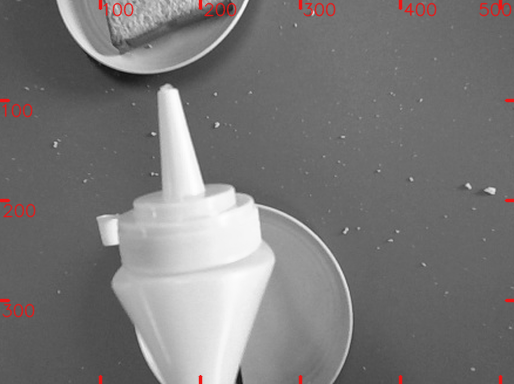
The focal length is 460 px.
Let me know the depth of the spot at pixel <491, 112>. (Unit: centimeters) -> 37.8cm.
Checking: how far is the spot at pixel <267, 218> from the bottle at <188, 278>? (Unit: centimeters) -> 28.6cm.
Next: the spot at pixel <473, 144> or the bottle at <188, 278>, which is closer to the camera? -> The bottle at <188, 278>.
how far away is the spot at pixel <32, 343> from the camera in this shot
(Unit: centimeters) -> 46.4cm.
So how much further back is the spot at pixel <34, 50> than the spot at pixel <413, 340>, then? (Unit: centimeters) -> 7.6cm.
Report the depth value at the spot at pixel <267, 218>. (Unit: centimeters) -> 39.3cm.
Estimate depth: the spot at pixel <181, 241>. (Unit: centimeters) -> 11.1cm.
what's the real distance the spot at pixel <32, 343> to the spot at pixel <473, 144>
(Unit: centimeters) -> 46.8cm.
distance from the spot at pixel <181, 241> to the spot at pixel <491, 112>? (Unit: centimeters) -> 35.0cm.
